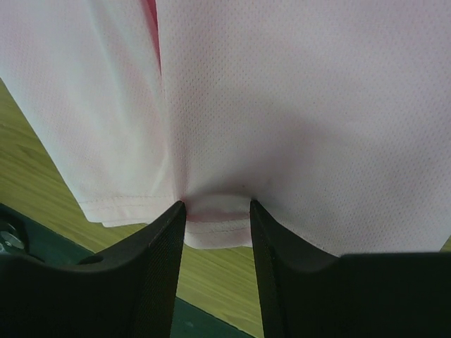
To grasp the pink cloth at (282, 91), the jaws have to slide right.
Ignoring sideways offset, the pink cloth at (282, 91) is ahead of the fingertips along the tool axis by two centimetres.
From the end effector fingertips to the hem at (216, 205) it is one centimetre.
